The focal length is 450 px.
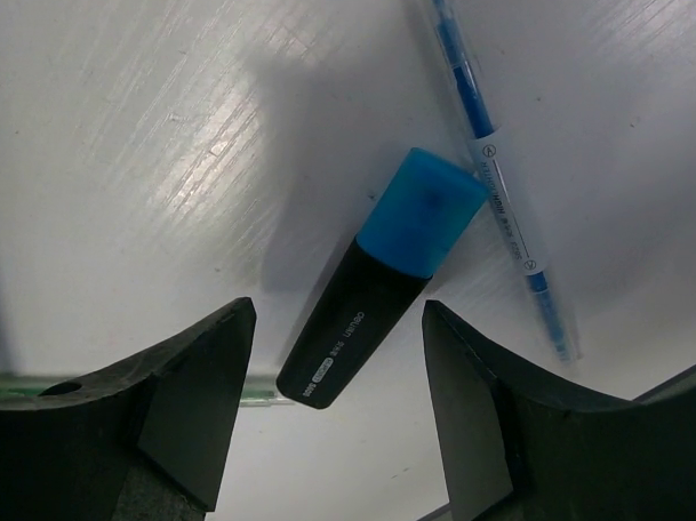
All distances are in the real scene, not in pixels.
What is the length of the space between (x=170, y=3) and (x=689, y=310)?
7.44 inches

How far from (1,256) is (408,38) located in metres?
0.16

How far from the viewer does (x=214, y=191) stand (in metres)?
0.14

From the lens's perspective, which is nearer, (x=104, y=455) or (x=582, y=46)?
(x=104, y=455)

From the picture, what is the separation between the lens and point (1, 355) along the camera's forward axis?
18.6cm

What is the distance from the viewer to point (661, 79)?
11.6 centimetres

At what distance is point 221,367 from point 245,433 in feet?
0.33

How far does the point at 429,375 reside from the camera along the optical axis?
0.14 m

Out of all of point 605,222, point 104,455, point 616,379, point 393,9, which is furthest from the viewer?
point 616,379

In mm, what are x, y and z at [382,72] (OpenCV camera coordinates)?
(9, -51, 120)

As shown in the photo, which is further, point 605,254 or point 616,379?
point 616,379

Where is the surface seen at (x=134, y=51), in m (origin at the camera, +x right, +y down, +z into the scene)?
(-0.059, -0.057, 0.122)

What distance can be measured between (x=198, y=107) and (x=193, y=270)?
0.186ft

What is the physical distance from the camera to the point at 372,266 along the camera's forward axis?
135 millimetres

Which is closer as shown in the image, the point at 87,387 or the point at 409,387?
the point at 87,387

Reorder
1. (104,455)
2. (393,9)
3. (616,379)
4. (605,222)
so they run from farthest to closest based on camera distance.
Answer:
(616,379), (605,222), (393,9), (104,455)

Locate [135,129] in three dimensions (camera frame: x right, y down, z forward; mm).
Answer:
(-63, -39, 133)

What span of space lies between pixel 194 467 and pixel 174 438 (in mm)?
15

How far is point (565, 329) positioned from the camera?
6.30 inches

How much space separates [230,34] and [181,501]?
0.368ft

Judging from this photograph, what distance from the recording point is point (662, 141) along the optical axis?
12.4cm

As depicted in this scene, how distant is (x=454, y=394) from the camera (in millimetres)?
103

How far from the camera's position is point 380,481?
21.2 cm
